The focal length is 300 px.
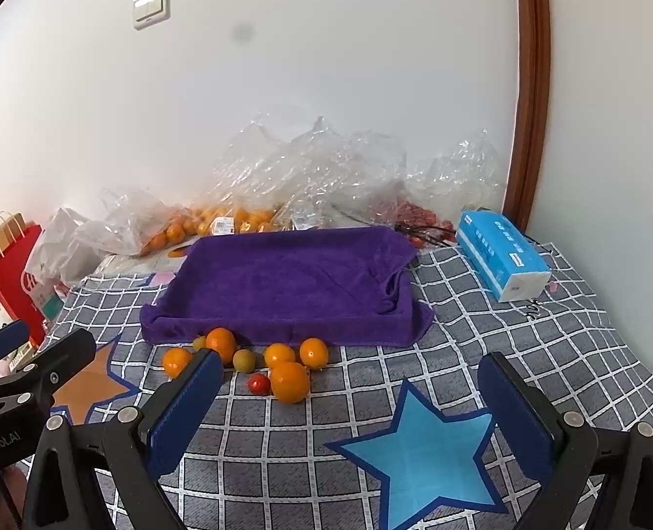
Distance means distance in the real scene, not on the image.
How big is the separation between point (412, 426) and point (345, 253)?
29.7 centimetres

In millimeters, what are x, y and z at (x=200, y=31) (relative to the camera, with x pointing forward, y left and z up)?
(420, 256, 451)

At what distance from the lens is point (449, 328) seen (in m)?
0.347

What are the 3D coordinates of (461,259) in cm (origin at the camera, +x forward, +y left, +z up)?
(43.1, -20.5, 0.8)

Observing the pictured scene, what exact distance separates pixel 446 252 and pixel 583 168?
335 mm

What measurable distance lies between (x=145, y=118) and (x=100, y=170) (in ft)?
0.620

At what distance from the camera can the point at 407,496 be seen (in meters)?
0.193

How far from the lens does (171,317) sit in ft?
1.134

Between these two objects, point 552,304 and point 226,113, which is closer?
point 552,304

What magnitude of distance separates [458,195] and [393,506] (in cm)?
52.0

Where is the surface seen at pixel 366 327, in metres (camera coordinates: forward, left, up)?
(0.331, -0.043, -0.070)

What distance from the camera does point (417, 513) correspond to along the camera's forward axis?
0.588 ft

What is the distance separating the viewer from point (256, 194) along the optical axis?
54.7 centimetres

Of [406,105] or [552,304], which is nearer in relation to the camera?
[552,304]

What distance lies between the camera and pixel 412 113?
534mm

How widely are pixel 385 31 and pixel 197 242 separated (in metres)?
0.519

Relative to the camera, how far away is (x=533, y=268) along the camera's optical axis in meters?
0.337

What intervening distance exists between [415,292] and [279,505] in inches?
12.32

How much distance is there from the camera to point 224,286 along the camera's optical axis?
441 mm

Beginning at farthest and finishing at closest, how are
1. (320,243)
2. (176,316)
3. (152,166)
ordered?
(152,166) > (320,243) > (176,316)

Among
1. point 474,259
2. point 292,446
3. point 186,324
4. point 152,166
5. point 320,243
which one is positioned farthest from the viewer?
point 152,166

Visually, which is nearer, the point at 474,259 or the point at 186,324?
the point at 186,324

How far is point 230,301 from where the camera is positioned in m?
0.414
